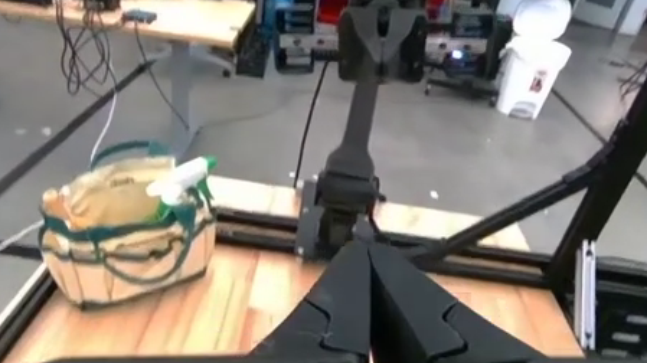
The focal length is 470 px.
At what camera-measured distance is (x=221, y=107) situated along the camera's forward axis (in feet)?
10.245

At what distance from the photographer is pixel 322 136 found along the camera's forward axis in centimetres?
299.2

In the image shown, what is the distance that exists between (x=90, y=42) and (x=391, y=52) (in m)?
3.308

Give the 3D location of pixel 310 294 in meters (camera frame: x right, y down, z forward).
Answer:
(-0.002, 0.019, 0.078)

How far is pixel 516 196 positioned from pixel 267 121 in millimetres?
1607

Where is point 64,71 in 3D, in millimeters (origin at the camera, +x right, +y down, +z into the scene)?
(-1825, -774, 3273)

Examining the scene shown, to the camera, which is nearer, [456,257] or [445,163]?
[456,257]

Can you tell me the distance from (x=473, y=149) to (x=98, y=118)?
2409 mm

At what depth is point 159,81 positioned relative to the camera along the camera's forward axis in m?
3.315

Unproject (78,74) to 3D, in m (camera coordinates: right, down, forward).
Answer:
(-1.570, -0.687, 2.983)

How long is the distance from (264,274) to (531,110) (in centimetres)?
371.0

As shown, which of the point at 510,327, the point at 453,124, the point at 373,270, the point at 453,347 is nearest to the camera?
the point at 453,347

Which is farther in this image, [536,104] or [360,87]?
[536,104]

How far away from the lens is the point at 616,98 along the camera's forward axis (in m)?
4.646

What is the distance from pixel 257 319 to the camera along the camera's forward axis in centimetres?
61.6

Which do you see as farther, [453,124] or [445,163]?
[453,124]

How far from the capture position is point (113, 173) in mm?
621

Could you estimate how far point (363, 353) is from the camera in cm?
6.1

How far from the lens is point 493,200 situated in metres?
2.652

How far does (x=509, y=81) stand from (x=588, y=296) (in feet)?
11.160

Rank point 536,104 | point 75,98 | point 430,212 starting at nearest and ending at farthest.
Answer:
1. point 430,212
2. point 75,98
3. point 536,104

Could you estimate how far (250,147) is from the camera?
2728 mm

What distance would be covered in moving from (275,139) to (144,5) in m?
1.056
